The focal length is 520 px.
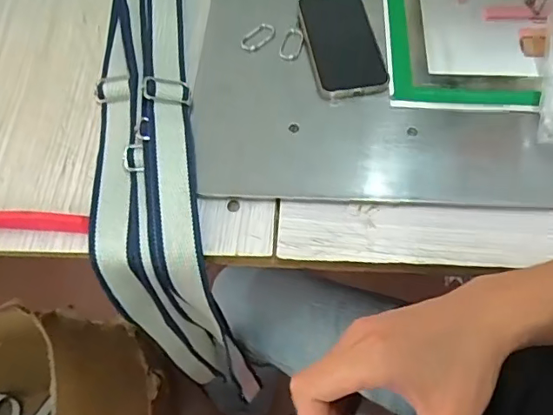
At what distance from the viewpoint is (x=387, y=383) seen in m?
0.284

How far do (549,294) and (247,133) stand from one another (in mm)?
293

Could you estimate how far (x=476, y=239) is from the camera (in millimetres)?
440

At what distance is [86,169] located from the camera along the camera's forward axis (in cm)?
49.0

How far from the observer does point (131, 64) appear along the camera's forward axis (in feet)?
1.732

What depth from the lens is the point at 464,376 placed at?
0.294m

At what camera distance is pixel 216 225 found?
18.02 inches

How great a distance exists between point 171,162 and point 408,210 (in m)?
0.215

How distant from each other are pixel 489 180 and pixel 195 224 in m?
0.269

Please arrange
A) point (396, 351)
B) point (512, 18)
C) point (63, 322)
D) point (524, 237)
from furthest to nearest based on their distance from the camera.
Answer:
point (63, 322), point (512, 18), point (524, 237), point (396, 351)

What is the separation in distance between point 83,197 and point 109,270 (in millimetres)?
72

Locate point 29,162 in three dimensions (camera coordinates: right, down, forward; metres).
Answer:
(-0.233, -0.043, 0.503)

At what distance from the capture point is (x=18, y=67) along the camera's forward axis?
56.7cm

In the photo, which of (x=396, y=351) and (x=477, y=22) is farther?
(x=477, y=22)

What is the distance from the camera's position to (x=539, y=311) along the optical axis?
31.3 cm

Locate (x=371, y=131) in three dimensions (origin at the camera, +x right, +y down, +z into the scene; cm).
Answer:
(9.0, -7.2, 48.8)

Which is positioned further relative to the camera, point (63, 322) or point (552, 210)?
point (63, 322)

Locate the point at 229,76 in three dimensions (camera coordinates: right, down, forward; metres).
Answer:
(-0.046, -0.132, 0.528)

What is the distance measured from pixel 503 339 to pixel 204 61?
1.237 ft

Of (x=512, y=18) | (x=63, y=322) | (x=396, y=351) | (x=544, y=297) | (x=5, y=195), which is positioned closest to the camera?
(x=396, y=351)

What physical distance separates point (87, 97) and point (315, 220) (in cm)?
26.4

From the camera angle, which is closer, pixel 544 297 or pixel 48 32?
pixel 544 297

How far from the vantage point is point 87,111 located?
521 millimetres
